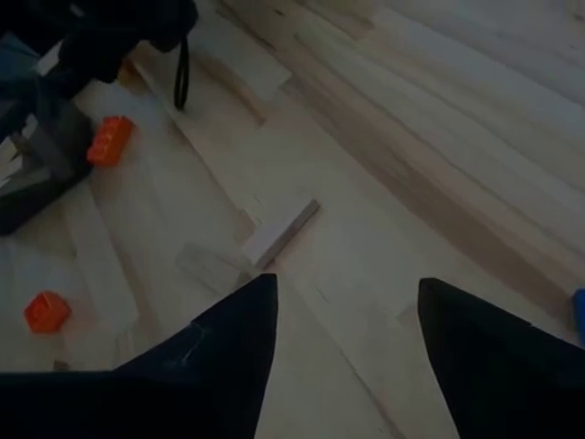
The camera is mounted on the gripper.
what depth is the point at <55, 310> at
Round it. roughly 42 cm
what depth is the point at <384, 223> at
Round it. roughly 31 cm
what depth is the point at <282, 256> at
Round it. roughly 34 cm
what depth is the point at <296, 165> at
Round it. roughly 38 cm
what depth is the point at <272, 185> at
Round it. roughly 38 cm
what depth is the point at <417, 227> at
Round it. roughly 30 cm
